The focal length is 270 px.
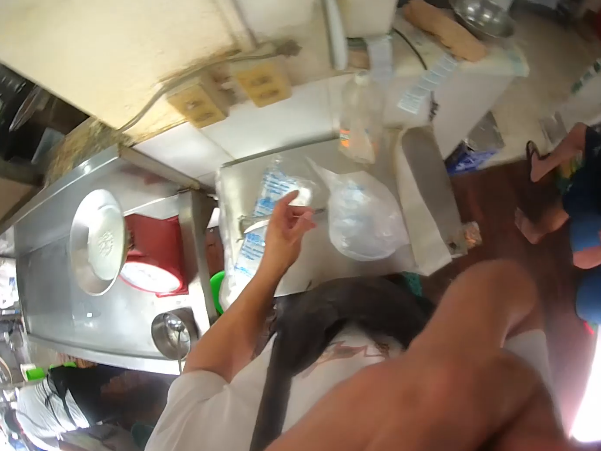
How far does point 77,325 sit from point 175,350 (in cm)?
75.6

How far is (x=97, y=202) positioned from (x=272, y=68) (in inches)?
21.11

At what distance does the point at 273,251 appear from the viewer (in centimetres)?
45.5

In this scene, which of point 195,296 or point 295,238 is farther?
point 195,296

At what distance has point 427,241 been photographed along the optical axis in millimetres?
696

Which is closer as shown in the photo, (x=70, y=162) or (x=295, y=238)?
(x=295, y=238)

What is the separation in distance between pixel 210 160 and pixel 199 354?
0.549 meters

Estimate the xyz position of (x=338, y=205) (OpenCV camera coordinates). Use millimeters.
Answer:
(58, -30, 400)

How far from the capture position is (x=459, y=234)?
686 millimetres

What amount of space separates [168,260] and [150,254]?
7.2 cm

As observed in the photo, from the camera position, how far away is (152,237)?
686 millimetres

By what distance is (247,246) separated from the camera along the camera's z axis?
2.273 ft

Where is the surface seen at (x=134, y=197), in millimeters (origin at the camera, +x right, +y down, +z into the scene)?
(-612, -97, 853)

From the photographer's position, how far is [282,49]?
1.125 ft

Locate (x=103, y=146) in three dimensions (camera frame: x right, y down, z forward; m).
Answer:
(-0.550, -0.215, 0.575)

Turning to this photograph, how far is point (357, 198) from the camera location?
1.216 ft

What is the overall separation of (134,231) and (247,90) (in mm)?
481

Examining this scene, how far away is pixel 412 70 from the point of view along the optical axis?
1.509 ft

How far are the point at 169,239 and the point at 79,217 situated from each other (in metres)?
0.294

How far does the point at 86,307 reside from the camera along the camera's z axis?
2.924ft
